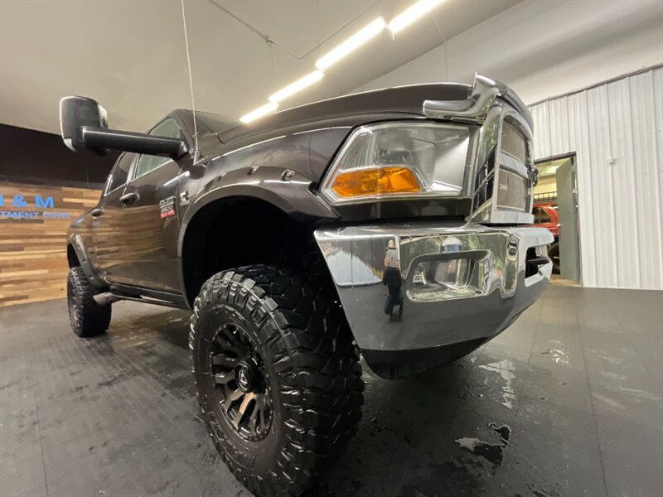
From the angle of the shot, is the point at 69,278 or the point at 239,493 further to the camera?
the point at 69,278

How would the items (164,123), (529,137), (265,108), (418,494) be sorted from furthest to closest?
(265,108), (164,123), (529,137), (418,494)

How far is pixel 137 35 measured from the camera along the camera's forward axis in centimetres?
418

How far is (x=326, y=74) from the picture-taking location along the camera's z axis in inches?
233

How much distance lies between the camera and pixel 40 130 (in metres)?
6.66

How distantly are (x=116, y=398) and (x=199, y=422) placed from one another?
64cm

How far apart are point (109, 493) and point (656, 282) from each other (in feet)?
19.8

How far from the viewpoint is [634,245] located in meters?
4.23

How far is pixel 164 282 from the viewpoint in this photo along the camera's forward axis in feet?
5.72

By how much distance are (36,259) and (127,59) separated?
15.4 ft

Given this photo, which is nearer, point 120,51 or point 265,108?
point 120,51

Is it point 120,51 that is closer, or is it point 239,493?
point 239,493

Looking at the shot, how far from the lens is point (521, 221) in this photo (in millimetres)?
1209

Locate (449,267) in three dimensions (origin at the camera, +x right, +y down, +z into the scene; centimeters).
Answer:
(32, 5, 81)

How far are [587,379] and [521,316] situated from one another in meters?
1.41

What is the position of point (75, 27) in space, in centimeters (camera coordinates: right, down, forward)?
(-334, -289, 391)

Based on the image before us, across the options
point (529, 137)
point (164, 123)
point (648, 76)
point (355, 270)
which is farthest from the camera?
point (648, 76)

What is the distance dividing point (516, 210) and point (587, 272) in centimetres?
458

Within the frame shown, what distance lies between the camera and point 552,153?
15.7 ft

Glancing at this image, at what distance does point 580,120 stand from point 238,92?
5.98 meters

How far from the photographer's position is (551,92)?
15.2 ft

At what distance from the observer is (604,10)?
3996mm

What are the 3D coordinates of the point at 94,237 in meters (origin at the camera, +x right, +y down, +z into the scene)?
(-2.00, -0.09, 2.52)
